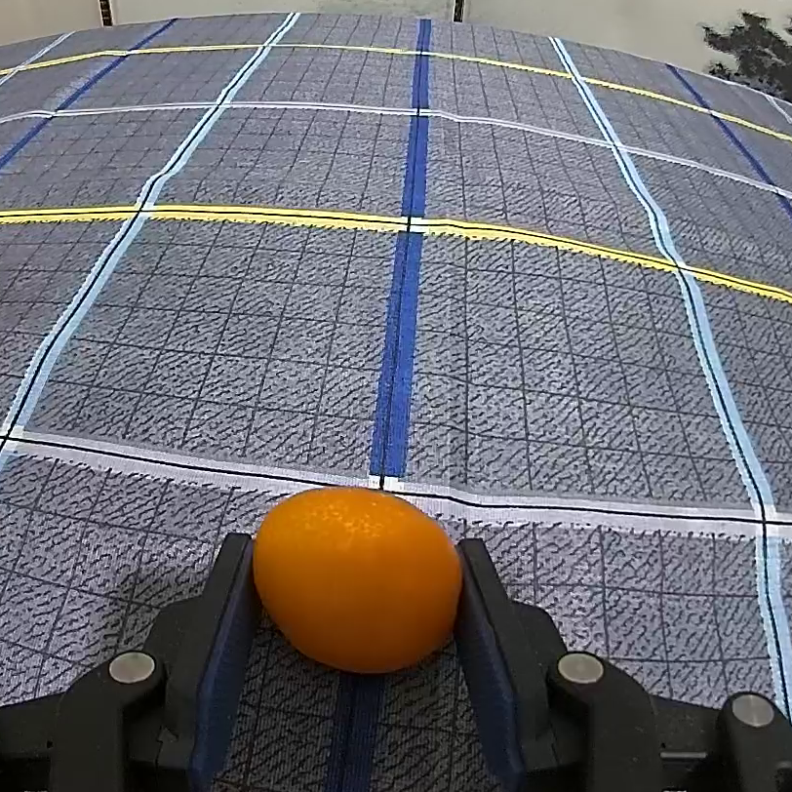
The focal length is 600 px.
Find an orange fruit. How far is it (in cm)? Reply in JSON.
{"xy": [356, 574], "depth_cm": 9.5}
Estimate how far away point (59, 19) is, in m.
0.72
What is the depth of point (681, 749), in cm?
6.1
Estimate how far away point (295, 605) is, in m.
0.10
